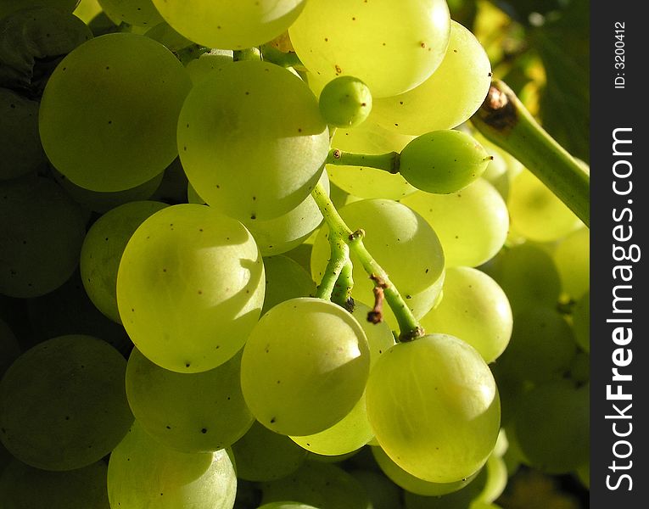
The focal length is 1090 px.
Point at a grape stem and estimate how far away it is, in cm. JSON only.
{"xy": [366, 262], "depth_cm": 13.0}
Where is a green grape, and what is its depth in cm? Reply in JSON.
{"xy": [190, 287], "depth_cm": 12.2}
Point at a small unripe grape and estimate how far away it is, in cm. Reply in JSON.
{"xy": [345, 102], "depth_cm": 12.0}
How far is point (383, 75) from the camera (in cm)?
12.9
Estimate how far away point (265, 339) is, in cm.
12.4
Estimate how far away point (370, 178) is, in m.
0.150
